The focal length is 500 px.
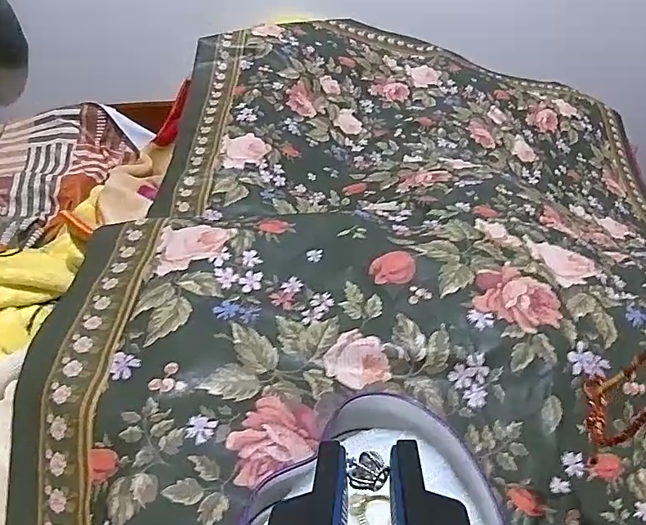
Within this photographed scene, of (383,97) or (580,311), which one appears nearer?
(580,311)

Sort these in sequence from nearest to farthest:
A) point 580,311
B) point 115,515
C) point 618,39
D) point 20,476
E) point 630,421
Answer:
point 115,515, point 20,476, point 630,421, point 580,311, point 618,39

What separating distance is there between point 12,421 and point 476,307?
26.7cm

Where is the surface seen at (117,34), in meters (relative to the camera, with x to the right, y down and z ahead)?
(-0.633, -0.708, 1.335)

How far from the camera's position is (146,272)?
0.30 metres

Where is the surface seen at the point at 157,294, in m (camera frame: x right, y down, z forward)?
(-0.097, 0.017, 0.282)

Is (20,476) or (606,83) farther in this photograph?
(606,83)

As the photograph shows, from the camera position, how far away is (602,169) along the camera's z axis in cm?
72.9

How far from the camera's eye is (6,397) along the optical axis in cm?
23.7

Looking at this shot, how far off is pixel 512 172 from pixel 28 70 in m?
1.50

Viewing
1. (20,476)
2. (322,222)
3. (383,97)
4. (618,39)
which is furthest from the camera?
(618,39)

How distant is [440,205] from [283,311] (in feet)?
0.57

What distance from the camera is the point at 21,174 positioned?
30.42 inches

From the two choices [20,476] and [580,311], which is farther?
[580,311]

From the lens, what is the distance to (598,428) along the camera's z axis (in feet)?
0.76

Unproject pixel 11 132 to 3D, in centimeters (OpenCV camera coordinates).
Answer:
(-63.5, -28.3, 86.1)

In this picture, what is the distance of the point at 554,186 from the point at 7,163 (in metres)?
0.94

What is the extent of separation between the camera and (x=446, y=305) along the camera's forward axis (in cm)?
27.8

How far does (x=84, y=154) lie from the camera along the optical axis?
85.1cm

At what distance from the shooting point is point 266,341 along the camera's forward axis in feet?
0.87

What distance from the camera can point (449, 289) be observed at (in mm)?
286

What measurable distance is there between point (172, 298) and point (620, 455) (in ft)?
0.88

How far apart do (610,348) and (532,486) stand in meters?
0.10
